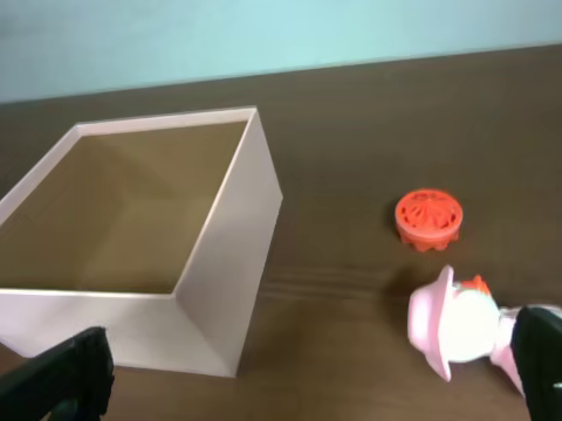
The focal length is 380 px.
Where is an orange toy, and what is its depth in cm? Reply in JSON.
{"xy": [429, 212], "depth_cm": 30.6}
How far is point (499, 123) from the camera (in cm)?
40.2
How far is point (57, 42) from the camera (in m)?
0.65
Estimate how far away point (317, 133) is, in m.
0.45
